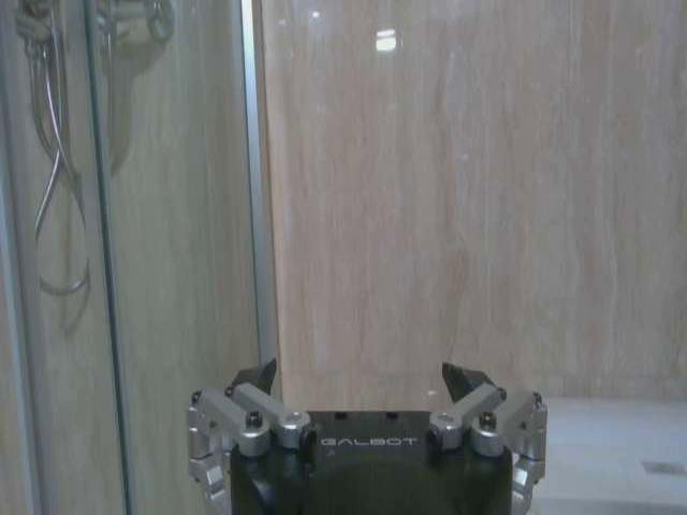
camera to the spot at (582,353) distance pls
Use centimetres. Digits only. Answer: 64.5
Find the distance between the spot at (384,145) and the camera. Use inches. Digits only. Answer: 26.9
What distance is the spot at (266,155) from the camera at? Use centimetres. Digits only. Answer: 70.5
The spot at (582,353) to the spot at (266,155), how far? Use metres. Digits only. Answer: 0.670
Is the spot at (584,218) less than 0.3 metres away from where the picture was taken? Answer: no
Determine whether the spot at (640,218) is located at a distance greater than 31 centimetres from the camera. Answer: yes
